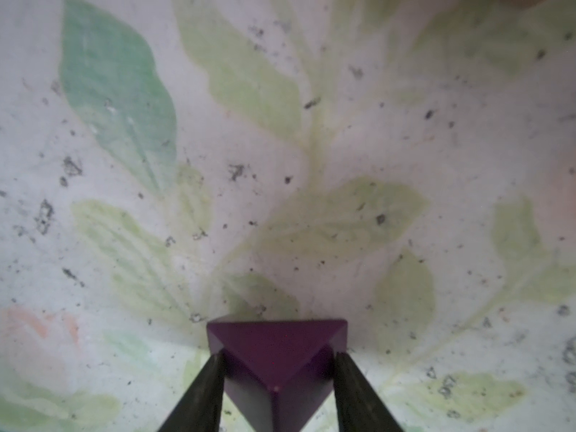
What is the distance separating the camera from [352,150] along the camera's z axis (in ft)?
0.27

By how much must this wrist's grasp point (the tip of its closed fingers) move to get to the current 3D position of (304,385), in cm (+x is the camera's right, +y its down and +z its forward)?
(1.0, -0.2, -1.2)

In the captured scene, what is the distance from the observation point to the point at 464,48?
75mm

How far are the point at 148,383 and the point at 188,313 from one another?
0.139 feet

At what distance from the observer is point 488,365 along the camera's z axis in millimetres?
106

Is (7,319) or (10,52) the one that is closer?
(10,52)

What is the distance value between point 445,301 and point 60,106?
14.9 centimetres

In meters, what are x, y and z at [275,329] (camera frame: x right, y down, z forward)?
(-0.005, 0.042, 0.092)

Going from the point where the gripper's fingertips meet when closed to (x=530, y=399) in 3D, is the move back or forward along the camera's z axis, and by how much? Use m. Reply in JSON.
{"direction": "forward", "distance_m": 0.020}

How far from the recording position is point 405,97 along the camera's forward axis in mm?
78

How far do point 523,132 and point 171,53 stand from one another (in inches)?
4.37

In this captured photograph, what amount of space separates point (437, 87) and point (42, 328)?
169mm

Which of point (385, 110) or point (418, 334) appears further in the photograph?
point (418, 334)

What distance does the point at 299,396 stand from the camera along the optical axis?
7.7 cm

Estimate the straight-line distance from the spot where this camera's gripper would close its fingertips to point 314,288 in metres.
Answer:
0.03

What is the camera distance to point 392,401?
0.11m

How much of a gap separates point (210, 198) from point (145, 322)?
57 millimetres

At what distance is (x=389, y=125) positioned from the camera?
3.13 inches

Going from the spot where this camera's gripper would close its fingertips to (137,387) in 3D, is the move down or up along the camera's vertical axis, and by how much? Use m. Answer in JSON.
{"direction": "down", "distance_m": 0.018}

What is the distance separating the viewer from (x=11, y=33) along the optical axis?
0.07 meters

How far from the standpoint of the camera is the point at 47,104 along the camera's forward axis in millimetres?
74

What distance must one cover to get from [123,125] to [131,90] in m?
0.01

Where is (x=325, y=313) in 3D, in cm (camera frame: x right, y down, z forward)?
(1.5, 3.7, 9.7)

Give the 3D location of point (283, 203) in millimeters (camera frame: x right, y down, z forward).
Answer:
(-2, -4, 85)

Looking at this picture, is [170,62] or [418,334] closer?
[170,62]
